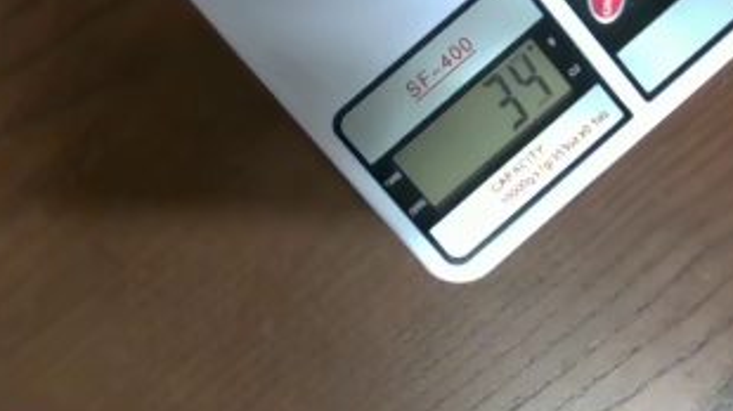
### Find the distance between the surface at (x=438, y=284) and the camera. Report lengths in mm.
233

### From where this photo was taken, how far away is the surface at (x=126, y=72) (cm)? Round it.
24

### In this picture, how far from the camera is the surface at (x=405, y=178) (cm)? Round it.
22

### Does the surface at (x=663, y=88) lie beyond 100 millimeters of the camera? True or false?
True.

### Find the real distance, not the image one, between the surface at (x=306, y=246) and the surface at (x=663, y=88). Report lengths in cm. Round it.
12

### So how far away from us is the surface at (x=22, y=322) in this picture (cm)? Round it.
24

